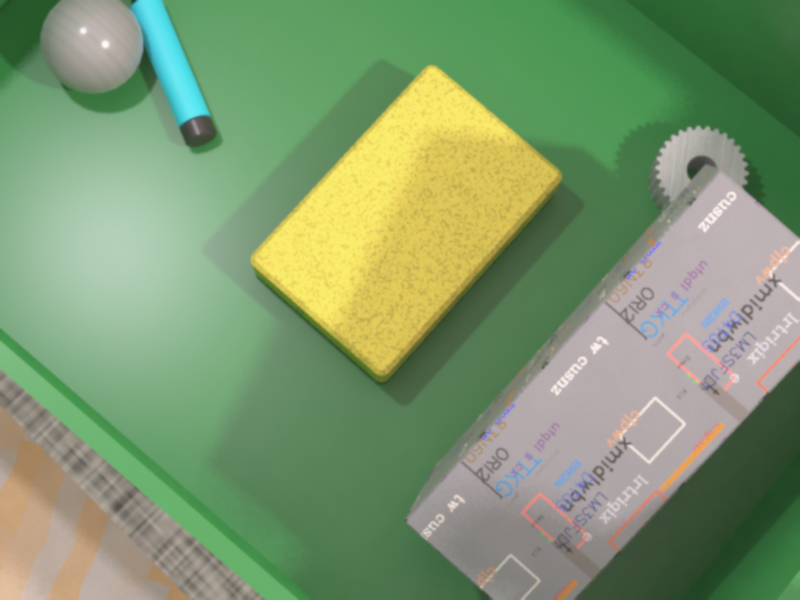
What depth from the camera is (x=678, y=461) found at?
55.4 centimetres

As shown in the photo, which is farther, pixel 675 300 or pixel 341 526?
pixel 341 526

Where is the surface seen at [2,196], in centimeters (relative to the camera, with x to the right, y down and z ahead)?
(-17.1, -4.5, 69.0)

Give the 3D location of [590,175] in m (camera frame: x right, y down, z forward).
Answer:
(0.083, -0.054, 0.696)

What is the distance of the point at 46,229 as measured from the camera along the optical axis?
2.256 feet

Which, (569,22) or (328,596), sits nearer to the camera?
(328,596)

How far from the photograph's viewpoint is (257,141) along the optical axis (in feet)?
2.285

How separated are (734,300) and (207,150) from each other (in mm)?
256

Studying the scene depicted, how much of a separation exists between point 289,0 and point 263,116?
0.179 feet

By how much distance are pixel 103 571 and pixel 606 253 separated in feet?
0.822

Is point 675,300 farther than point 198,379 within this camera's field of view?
No

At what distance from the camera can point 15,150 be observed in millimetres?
694

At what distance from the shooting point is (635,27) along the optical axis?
709 mm

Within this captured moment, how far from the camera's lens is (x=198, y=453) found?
670 millimetres

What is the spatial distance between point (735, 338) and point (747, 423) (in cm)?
13.8

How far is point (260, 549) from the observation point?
2.175ft

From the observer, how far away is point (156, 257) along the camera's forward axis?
0.686 meters
